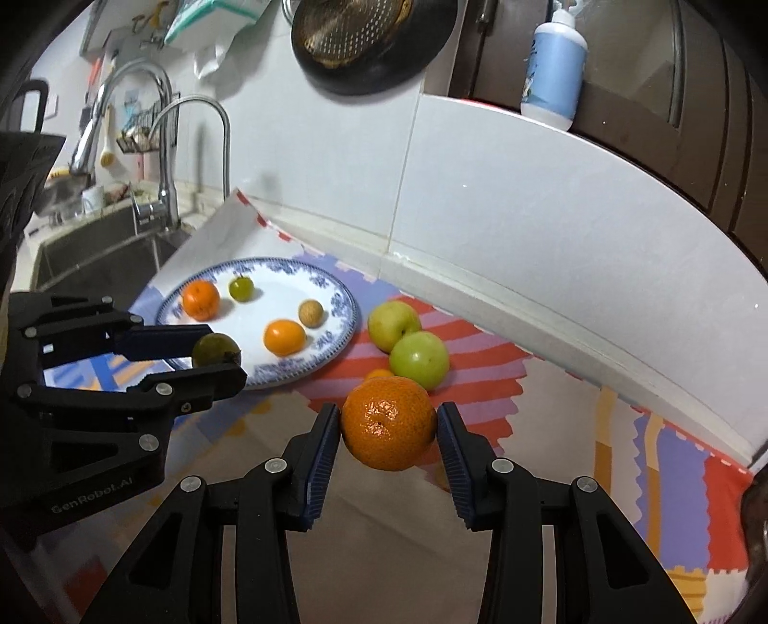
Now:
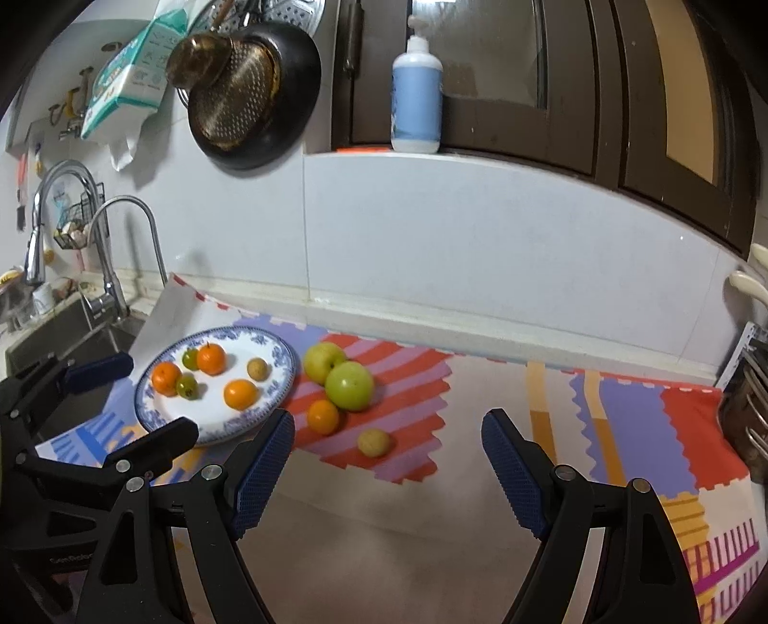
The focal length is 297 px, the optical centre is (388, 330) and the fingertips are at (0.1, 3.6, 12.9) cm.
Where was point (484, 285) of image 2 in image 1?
[585, 290]
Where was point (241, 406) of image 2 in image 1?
[282, 352]
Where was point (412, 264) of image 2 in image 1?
[516, 243]
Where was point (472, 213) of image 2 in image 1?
[594, 206]
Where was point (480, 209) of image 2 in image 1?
[603, 205]
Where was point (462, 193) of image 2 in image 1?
[589, 181]
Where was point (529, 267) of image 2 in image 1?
[635, 285]
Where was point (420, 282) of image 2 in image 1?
[518, 266]
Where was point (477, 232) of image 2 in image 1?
[595, 228]
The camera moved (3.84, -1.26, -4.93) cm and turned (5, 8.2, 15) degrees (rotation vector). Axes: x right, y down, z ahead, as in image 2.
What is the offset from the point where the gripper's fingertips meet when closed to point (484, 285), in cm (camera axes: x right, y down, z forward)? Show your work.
Same point in image 1: (585, 290)
Lens distortion: too large to triangulate
Depth by eye ≈ 34.0 cm
Right of the camera ≈ 11.5 cm
Down from the camera ≈ -5.4 cm
Offset = (right, down, depth) - fingertips = (11.5, -5.4, 34.0) - (0.1, 3.6, 12.9) = (11.4, -9.0, 21.1) cm
Between the fingers? no
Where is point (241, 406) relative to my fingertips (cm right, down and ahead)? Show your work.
Same point in image 1: (282, 352)
Lens distortion: too large to triangulate
Depth by eye ≈ 27.4 cm
Right of the camera ≈ -15.3 cm
Down from the camera ≈ 7.9 cm
Offset = (right, down, depth) - fingertips = (-15.3, 7.9, 27.4) - (0.1, 3.6, 12.9) = (-15.4, 4.3, 14.5) cm
Between the fingers? no
